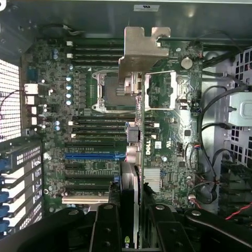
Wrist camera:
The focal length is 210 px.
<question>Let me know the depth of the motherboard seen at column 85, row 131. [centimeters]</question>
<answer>The depth is 36.8 cm.</answer>
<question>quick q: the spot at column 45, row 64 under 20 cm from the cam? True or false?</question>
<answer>false</answer>
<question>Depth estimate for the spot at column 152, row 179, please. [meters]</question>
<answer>It's 0.378 m away.</answer>
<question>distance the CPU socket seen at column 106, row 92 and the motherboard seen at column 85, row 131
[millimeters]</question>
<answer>Looks like 80 mm.</answer>
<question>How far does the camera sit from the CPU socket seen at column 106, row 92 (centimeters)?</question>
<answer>I'd say 36.3 cm.</answer>
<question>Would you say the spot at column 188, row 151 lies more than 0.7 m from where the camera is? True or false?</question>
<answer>false</answer>
